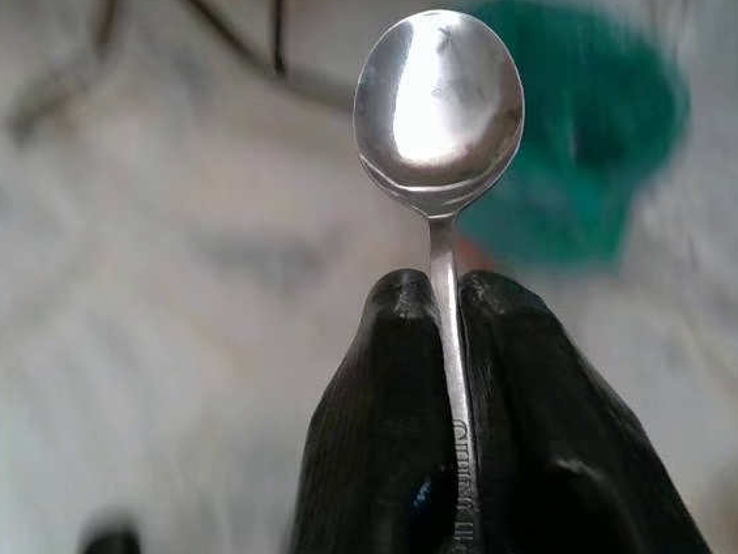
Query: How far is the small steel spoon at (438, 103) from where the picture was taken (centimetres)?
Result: 11.6 cm
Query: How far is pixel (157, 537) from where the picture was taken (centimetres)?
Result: 63.5 cm
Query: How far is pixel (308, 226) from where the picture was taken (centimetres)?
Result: 79.4 cm
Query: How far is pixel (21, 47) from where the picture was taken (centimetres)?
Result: 89.9 cm
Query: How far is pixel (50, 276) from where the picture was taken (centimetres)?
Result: 78.1 cm
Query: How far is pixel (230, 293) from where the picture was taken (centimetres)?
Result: 76.7 cm
